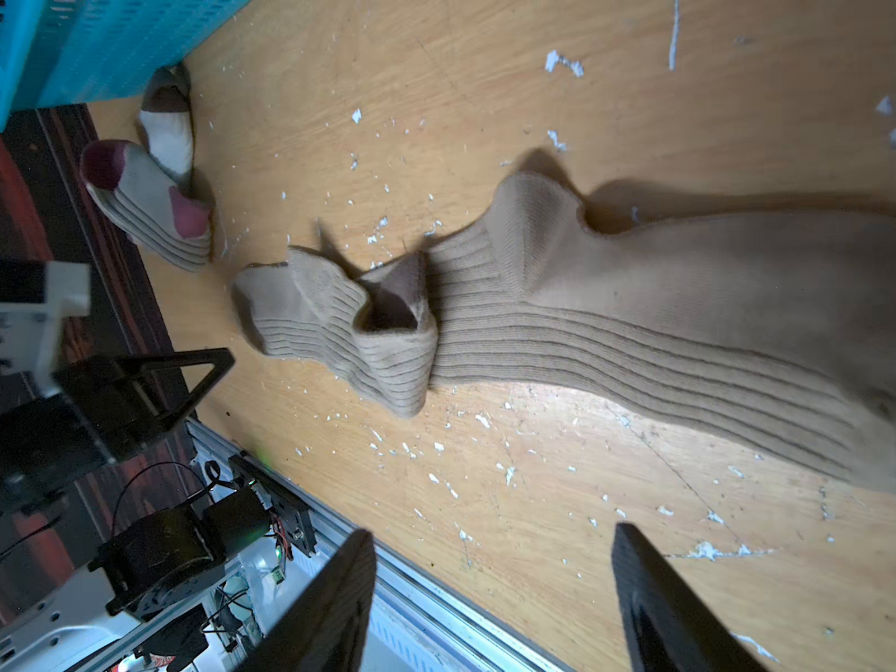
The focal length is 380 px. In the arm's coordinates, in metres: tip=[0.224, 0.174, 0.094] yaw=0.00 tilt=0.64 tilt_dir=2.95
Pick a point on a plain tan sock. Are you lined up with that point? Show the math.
Plain tan sock: pixel (808, 334)
Going straight down, the gripper lands at: (604, 401)
Gap right in the picture ≈ 0.058 m
Gap up in the picture ≈ 0.040 m
Picture right, in the arm's axes = (cos(yaw), sin(yaw)) = (cos(0.00), sin(0.00)) = (1.000, 0.000)
Picture up, in the arm's axes = (-sin(yaw), cos(yaw)) = (0.000, 1.000)
Move = gap right × picture right + gap up × picture up = 0.058 × (1.000, 0.000) + 0.040 × (0.000, 1.000) = (0.058, 0.040) m
Goal = tip + move = (0.224, 0.174) + (0.058, 0.040) = (0.282, 0.214) m
Distance to move = √(0.058² + 0.040²) = 0.070 m
Lined up (within 0.02 m)? 0.070 ≥ 0.02, so no
